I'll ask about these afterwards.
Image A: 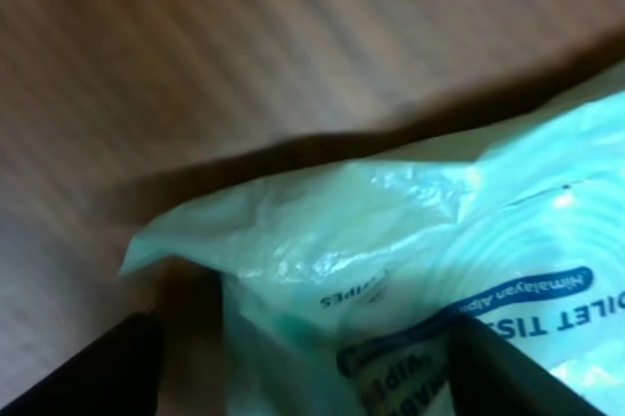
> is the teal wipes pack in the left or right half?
Right
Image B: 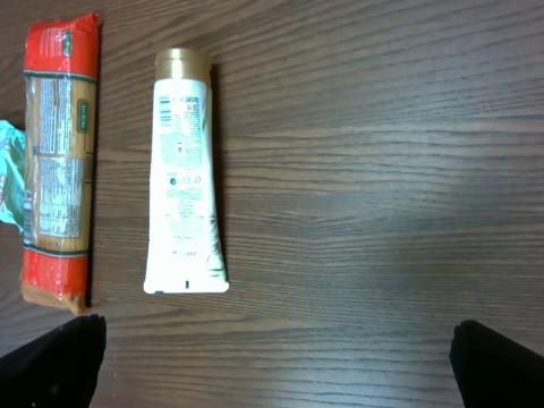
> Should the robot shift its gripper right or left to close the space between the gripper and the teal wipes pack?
Left
